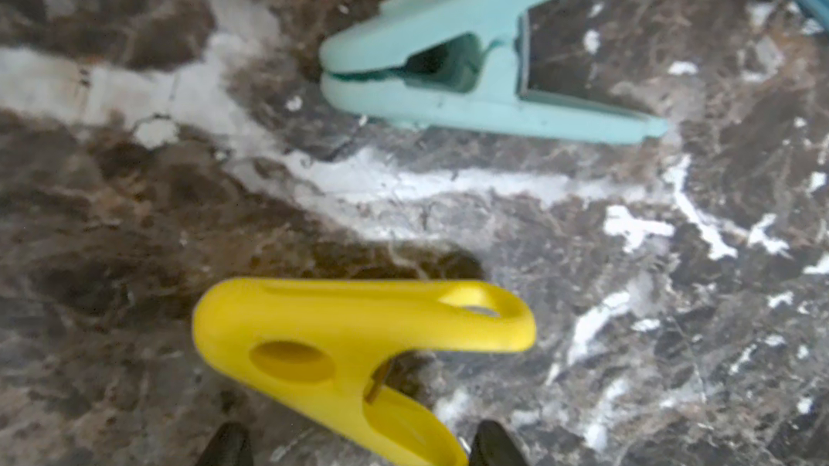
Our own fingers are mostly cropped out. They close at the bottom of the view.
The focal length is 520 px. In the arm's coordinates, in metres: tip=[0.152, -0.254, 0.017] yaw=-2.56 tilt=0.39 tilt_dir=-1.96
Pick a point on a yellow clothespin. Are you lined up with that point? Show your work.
Yellow clothespin: pixel (304, 339)
Spot straight below the gripper: (342, 420)
Gap right in the image ≈ -0.010 m
Gap up in the image ≈ 0.028 m
Image right, in the arm's axes = (cos(yaw), sin(yaw)) = (cos(-2.56), sin(-2.56)) = (-0.836, -0.549)
Image up, in the arm's axes = (-sin(yaw), cos(yaw)) = (0.549, -0.836)
Move = gap right · image right + gap up · image up = -0.010 · (-0.836, -0.549) + 0.028 · (0.549, -0.836) = (0.024, -0.018) m
Goal = tip + move = (0.152, -0.254) + (0.024, -0.018) = (0.176, -0.272) m
Length of the move = √(0.024² + (-0.018)²) = 0.030 m
Lined up (within 0.02 m)? 0.030 ≥ 0.02, so no
